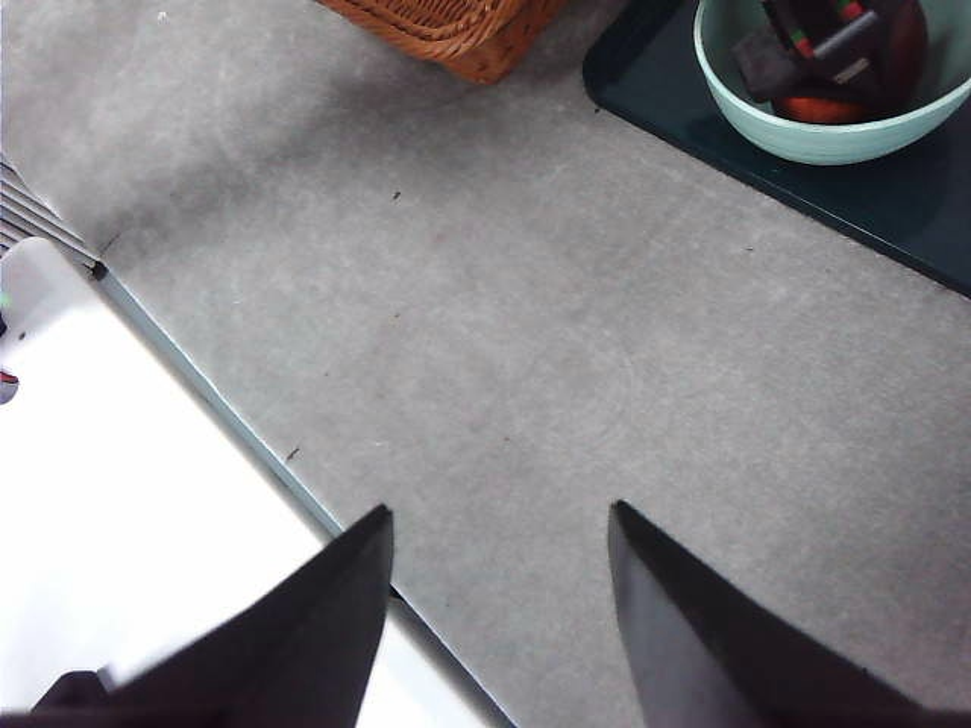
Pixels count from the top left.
Prompt: is the bowl at (820,137) on the gripper's right side
Response: yes

Prompt: How far in the gripper's pointing direction does the bowl at (820,137) lie beyond the fingertips?
Response: 18.1 centimetres ahead.

